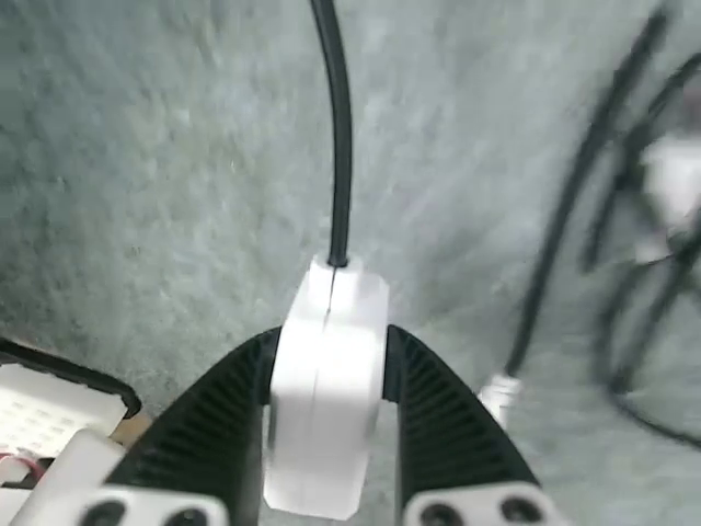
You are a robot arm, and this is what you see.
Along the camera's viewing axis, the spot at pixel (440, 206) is 6.5 inches out.
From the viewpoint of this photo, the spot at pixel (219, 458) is 3.4 inches away.
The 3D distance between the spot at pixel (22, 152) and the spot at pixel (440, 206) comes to 5.6 inches.
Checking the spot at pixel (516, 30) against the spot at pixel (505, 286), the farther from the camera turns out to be the spot at pixel (505, 286).
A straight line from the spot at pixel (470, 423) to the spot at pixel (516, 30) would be 4.1 inches long.
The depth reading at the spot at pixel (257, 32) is 5.6 inches.
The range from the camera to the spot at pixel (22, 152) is 6.6 inches.
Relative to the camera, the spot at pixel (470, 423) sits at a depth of 3.8 inches.
